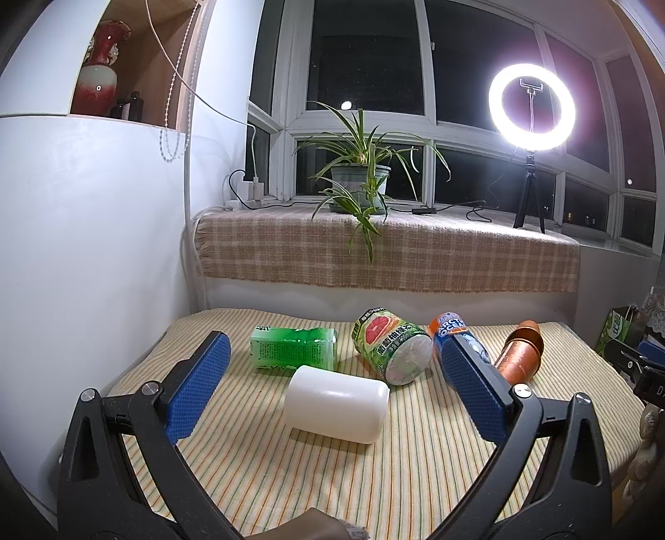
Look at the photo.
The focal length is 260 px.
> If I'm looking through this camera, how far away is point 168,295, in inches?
18.0
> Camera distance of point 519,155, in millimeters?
1051
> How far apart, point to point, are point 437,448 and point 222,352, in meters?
0.254
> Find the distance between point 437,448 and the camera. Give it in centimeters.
20.8
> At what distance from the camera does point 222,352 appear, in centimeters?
9.9
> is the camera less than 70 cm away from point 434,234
Yes.
